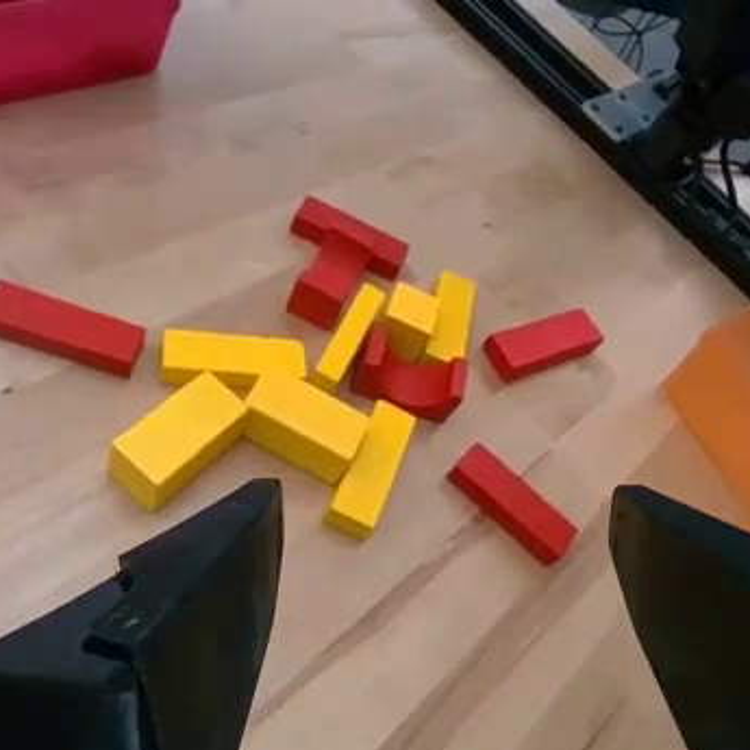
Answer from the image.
If you packed items into a bag while scanning the picture left to right, would the red block seen at column 483, row 477 go in after the yellow block seen at column 188, row 431?
yes
In this photo, which way should my eyes move to go from the red block seen at column 483, row 477 to the yellow block seen at column 188, row 431, left or right?
left
